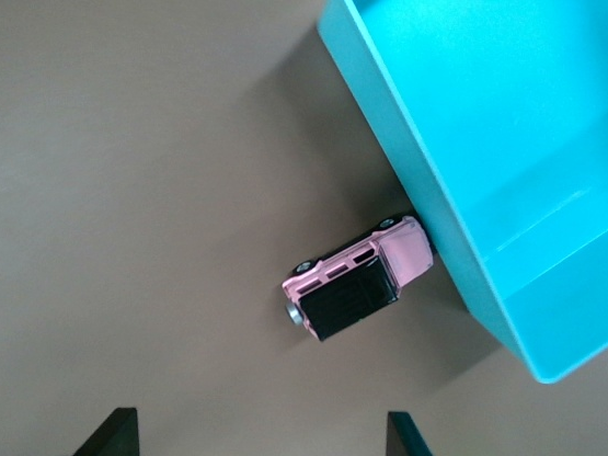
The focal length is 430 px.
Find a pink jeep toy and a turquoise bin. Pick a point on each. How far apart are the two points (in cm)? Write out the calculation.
Pink jeep toy: at (336, 289), depth ≈ 32.3 cm
Turquoise bin: at (502, 104), depth ≈ 35.4 cm
Difference across the image ≈ 21.0 cm
Depth difference = 35.4 − 32.3 = 3.1 cm
Total distance = √(difference across the image² + depth difference²) = √(21.0² + 3.1²) = 21.2 cm
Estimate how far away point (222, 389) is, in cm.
38.8
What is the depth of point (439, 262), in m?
0.390
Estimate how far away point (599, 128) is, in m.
0.374
